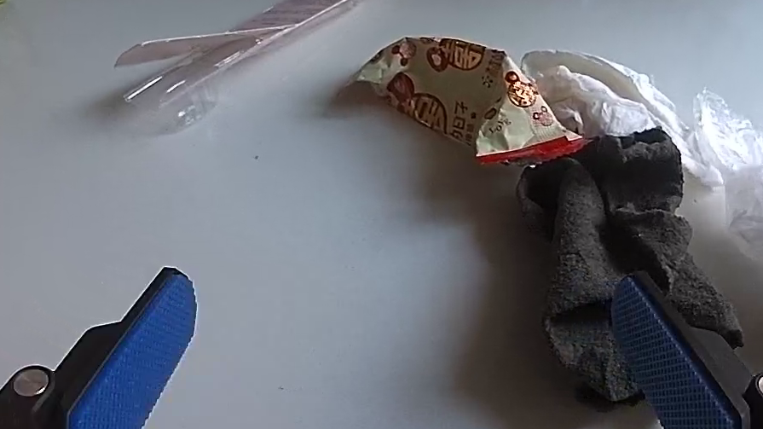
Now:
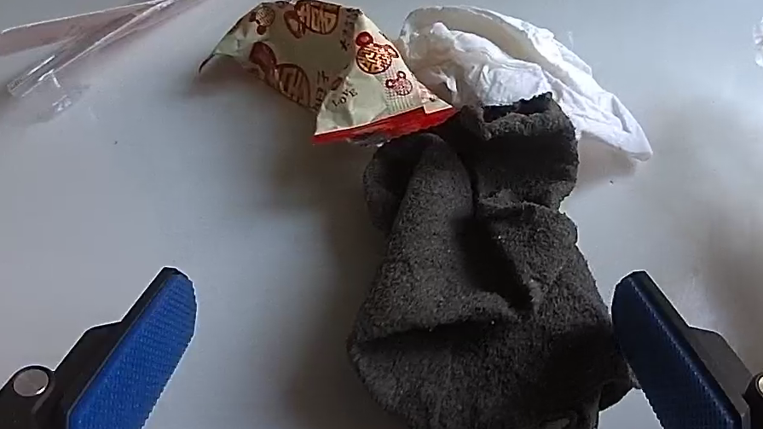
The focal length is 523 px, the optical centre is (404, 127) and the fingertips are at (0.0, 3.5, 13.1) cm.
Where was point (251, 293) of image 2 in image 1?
[415, 291]
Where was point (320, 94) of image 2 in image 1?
[461, 121]
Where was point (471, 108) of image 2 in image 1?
[610, 138]
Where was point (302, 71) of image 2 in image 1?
[438, 100]
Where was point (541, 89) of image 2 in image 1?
[650, 124]
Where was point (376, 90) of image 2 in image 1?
[526, 121]
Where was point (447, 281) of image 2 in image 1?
[604, 268]
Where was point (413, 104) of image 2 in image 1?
[557, 133]
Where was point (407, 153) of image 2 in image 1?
[549, 173]
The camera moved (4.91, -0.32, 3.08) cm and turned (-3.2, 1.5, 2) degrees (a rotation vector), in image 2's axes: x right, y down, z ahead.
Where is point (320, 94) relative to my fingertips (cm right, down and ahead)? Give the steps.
Match in image 1: (461, 121)
Lens distortion: small
Corrected for the turn = (461, 121) rotated by (3.2, -1.5, -2) degrees = (447, 90)
Parallax in x = 447 - 320 = 127 px
Pixels from centre = 447 - 404 = 43 px
Depth = (focal length × move right - pixels from centre × move ahead) / parallax = (523 × 4.91 - 43 × 3.08) / 127 = (2567.93 - 132.44) / 127 = 2435.49 / 127 = 19.2 cm
Right of the camera = (x - centre x) × depth / focal length = (320 - 404) × 19.2 / 523 = -3.1 cm
Down from the camera = (y - centre y) × depth / focal length = (94 - 127) × 19.2 / 523 = -1.2 cm
Offset = (right, down, depth) - fingertips = (-3.1, -1.2, 19.2) - (0.0, 3.5, 13.1) = (-3.1, -4.7, 6.1) cm
Would closing now pinch that exact spot? no
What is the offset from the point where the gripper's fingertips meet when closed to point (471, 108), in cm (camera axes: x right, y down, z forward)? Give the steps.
Match in image 1: (610, 138)
Lens distortion: too large to triangulate
Depth by eye ≈ 15.6 cm
Right of the camera = (x - centre x) × depth / focal length = (471 - 404) × 15.6 / 523 = 2.0 cm
Down from the camera = (y - centre y) × depth / focal length = (108 - 127) × 15.6 / 523 = -0.6 cm
Offset = (right, down, depth) - fingertips = (2.0, -0.6, 15.6) - (0.0, 3.5, 13.1) = (2.0, -4.1, 2.5) cm
Would closing now pinch that exact spot? no
